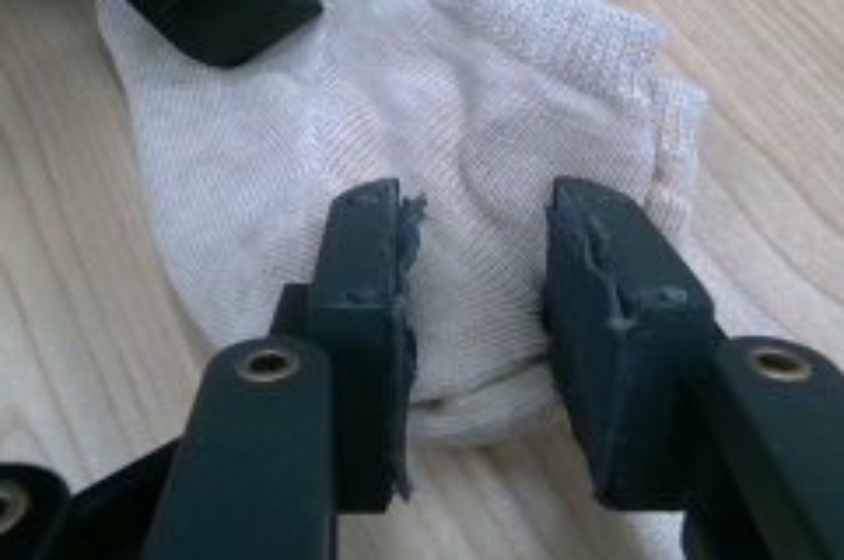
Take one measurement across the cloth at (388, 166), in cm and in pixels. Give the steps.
Real size ≈ 7.7 cm
Opposite edges: (173, 282), (655, 25)
Size in the image = √((655 − 173)² + (282 − 25)²) = 546 px
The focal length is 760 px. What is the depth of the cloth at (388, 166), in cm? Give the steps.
Distance = focal length × real size ÷ size in the image = 760 × 7.7 ÷ 546 = 10.7 cm
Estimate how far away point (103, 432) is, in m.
0.117
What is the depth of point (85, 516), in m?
0.061
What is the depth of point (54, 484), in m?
0.059
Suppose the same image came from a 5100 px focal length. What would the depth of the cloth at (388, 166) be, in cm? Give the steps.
Distance = focal length × real size ÷ size in the image = 5100 × 7.7 ÷ 546 = 71.9 cm
